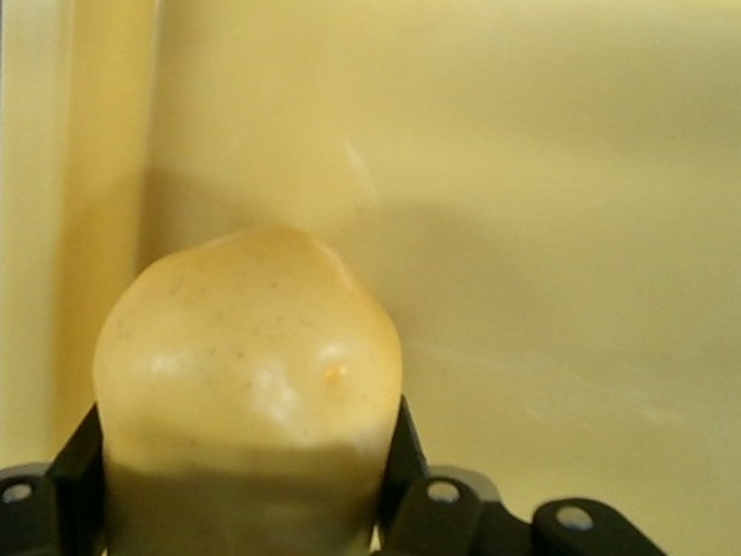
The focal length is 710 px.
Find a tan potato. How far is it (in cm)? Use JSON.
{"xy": [248, 378], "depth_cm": 11.5}
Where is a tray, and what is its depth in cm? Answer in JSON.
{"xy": [581, 205], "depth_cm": 16.7}
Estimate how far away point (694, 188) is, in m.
0.162
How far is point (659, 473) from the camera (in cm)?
18.8
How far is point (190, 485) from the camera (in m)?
0.119
